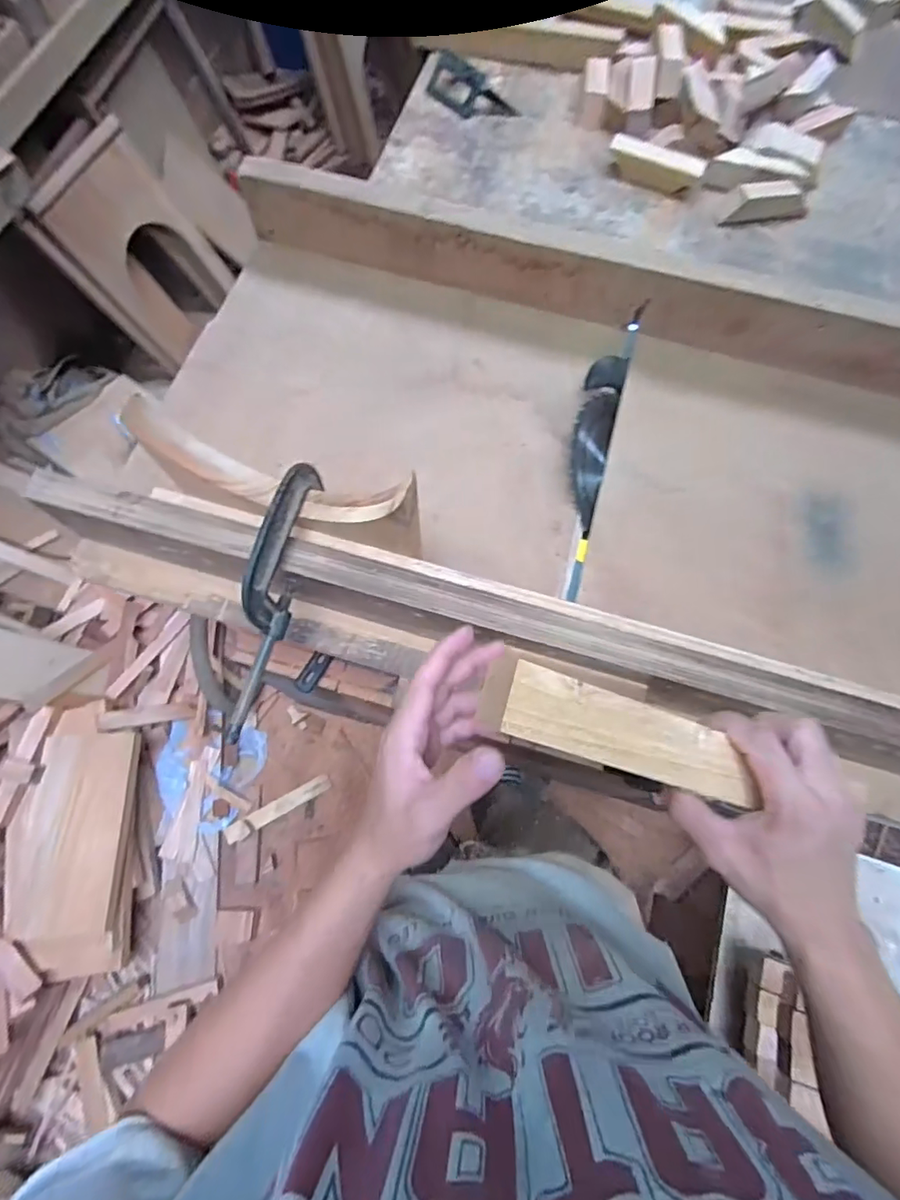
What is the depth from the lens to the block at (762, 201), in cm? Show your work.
Opposite edges: (721, 207), (806, 198)
True size across the view ≈ 14.7 cm
Size in pixels = sqrt((806 - 721)^2 + (207 - 198)^2) = 85 px
Focal length ≈ 540 px
Distance = focal length * true size / size in pixels = 540 * 14.7 / 85 = 93.4 cm
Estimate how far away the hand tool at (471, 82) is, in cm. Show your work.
Opposite edges: (436, 62), (518, 115)
True size across the view ≈ 18.0 cm
Size in pixels = sqrt((518 - 436)^2 + (115 - 62)^2) = 98 px
Distance = focal length * true size / size in pixels = 540 * 18.0 / 98 = 99.2 cm
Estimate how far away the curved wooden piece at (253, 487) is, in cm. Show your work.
Opposite edges: (126, 430), (418, 523)
True size across the view ≈ 29.4 cm
Size in pixels = sqrt((418 - 126)^2 + (523 - 430)^2) = 306 px
Distance = focal length * true size / size in pixels = 540 * 29.4 / 306 = 51.9 cm
